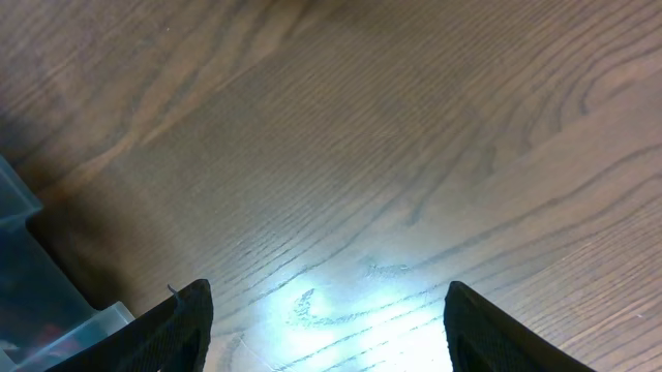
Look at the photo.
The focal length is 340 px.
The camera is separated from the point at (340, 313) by 11.6 inches.
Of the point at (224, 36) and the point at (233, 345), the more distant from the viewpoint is the point at (233, 345).
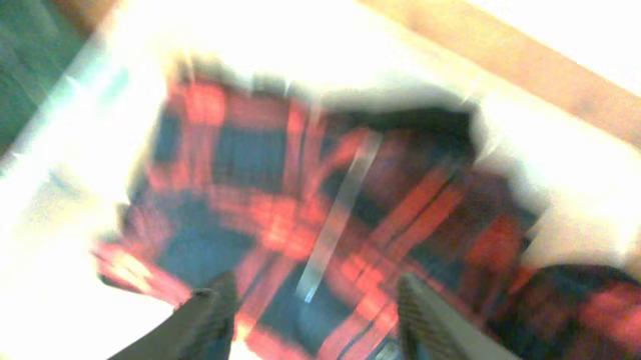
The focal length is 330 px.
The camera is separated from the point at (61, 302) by 11.7 inches.
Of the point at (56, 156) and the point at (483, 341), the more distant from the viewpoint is the point at (56, 156).
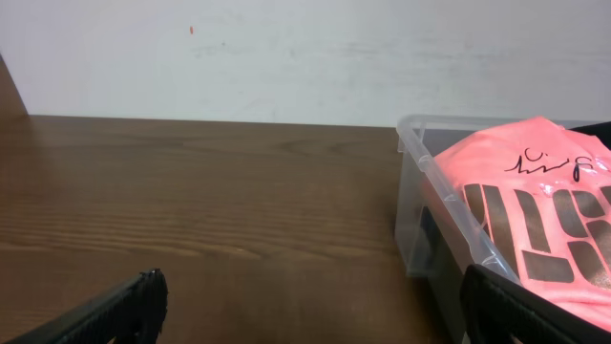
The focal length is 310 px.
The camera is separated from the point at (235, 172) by 18.1 inches.
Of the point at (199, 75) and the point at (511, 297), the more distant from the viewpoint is the point at (199, 75).
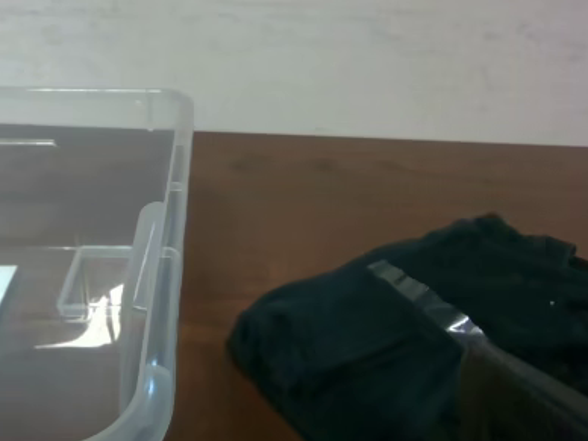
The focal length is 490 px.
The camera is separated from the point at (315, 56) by 21.9 inches.
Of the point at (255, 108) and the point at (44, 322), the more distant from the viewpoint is the point at (255, 108).
